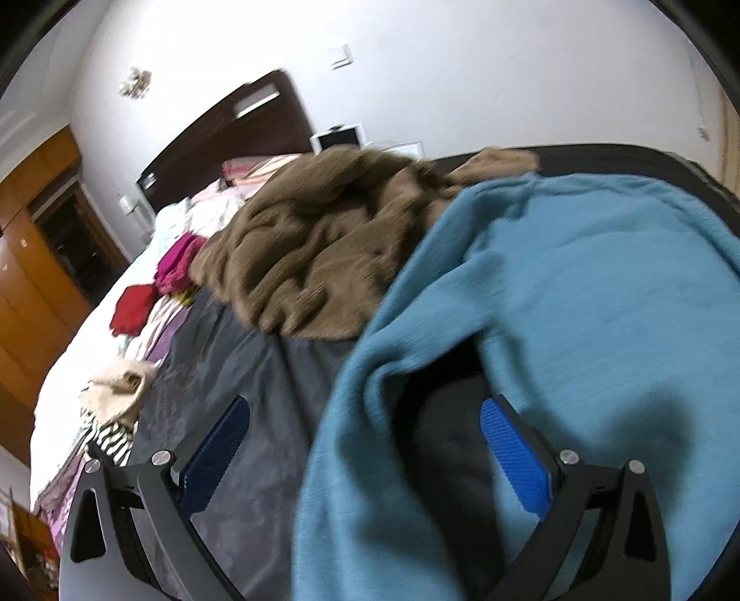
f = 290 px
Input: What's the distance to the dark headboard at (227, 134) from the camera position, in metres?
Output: Close to 1.135 m.
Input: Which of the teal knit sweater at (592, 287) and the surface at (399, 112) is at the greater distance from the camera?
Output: That would be the surface at (399, 112).
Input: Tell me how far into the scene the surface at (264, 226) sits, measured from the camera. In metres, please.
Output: I'd estimate 0.258 m.
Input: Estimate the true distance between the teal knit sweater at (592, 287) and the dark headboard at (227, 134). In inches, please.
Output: Just about 63.0 in.
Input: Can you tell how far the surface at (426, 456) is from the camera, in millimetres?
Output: Approximately 159 mm.
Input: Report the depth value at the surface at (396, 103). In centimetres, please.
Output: About 87.4 cm.
